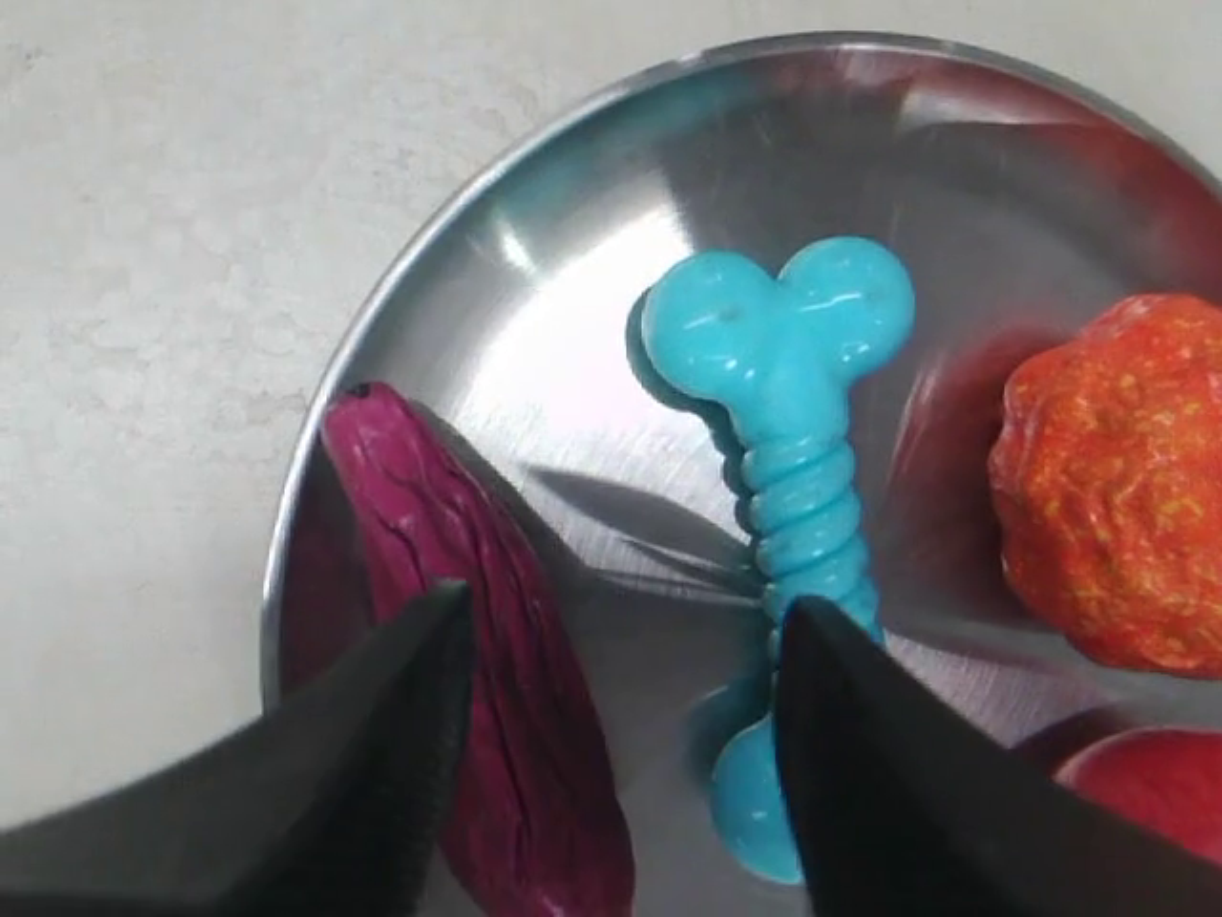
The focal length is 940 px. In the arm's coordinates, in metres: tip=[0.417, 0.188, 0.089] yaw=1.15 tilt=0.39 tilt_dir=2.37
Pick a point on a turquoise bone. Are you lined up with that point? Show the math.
Turquoise bone: at (793, 478)
Going straight down, the gripper lands at: (557, 585)
Offset right in the image: about 0.049 m
Offset up in the image: about 0.023 m
Image right, in the arm's axes = (cos(yaw), sin(yaw)) = (cos(1.15), sin(1.15)) = (0.408, 0.913)
Image up, in the arm's axes = (-sin(yaw), cos(yaw)) = (-0.913, 0.408)
Move = offset right * image right + offset up * image up = 0.049 * (0.408, 0.913) + 0.023 * (-0.913, 0.408) = (-0.001, 0.054) m
New position = tip + move = (0.417, 0.188) + (-0.001, 0.054) = (0.416, 0.242) m
Distance to move = sqrt((-0.001)^2 + 0.054^2) = 0.054 m
Lined up (within 0.02 m)? 0.054 >= 0.02, so no
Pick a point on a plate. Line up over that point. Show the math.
Plate: at (573, 289)
Going straight down, the gripper lands at: (557, 585)
Offset right in the image: about 0.004 m
Offset up in the image: about 0.064 m
Image right, in the arm's axes = (cos(yaw), sin(yaw)) = (cos(1.15), sin(1.15)) = (0.408, 0.913)
Image up, in the arm's axes = (-sin(yaw), cos(yaw)) = (-0.913, 0.408)
Move = offset right * image right + offset up * image up = 0.004 * (0.408, 0.913) + 0.064 * (-0.913, 0.408) = (-0.057, 0.030) m
New position = tip + move = (0.417, 0.188) + (-0.057, 0.030) = (0.360, 0.218) m
Distance to move = sqrt((-0.057)^2 + 0.030^2) = 0.064 m
Lined up before moving (within 0.02 m)? 0.064 >= 0.02, so no
